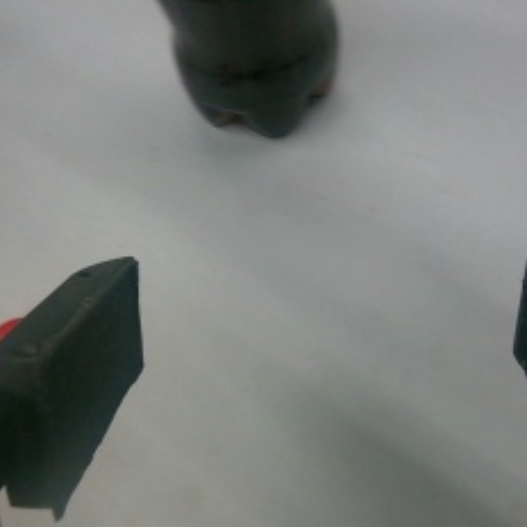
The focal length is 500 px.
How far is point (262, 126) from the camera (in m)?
0.186
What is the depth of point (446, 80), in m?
0.196
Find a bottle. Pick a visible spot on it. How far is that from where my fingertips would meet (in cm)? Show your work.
Where the fingertips would meet: at (322, 282), depth: about 11.2 cm
Bottle: at (255, 28), depth: about 14.8 cm
Forward = object depth - fingertip depth = 14.8 - 11.2 = 3.6 cm
Right of the fingertips: about -1.7 cm
Down from the fingertips: about -7.4 cm
Straight-line distance = sqrt(forward^2 + right^2 + down^2) = sqrt(3.6^2 + (-1.7)^2 + (-7.4)^2) = 8.4 cm
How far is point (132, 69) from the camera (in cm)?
22.5
